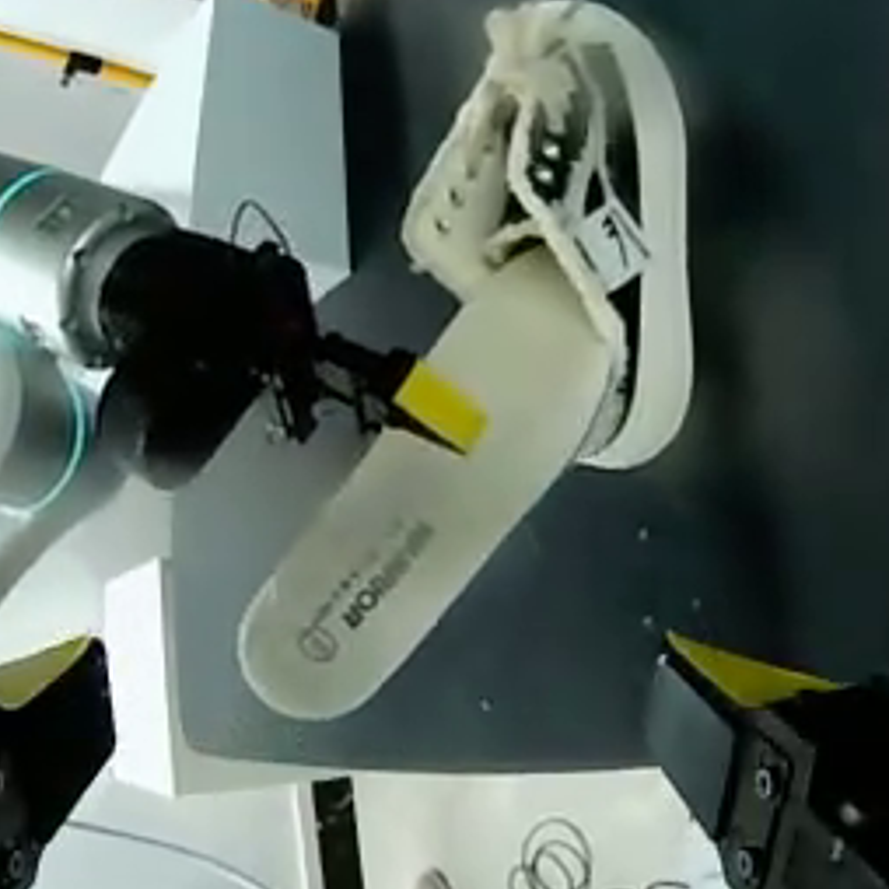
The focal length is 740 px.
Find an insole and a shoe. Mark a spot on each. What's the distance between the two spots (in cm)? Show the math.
Insole: at (390, 533), depth: about 29.1 cm
Shoe: at (589, 194), depth: about 31.5 cm
Offset in the image plane: about 17.1 cm
Depth offset = 31.5 - 29.1 = 2.4 cm
Straight-line distance = sqrt(offset in the image plane^2 + depth offset^2) = sqrt(17.1^2 + 2.4^2) = 17.3 cm
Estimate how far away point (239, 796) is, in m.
1.608
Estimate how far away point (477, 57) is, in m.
0.496
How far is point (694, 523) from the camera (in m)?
0.312
